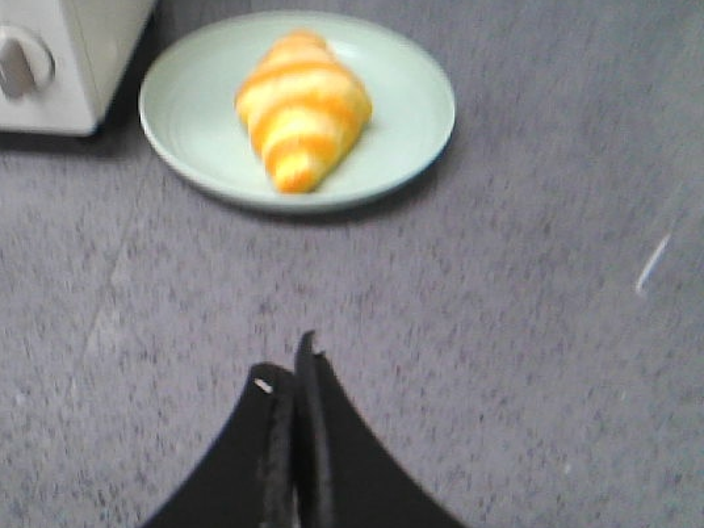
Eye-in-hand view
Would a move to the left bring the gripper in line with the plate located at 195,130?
yes
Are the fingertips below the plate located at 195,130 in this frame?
yes
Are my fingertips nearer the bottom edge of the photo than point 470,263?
yes
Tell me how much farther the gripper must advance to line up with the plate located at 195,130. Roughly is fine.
32cm
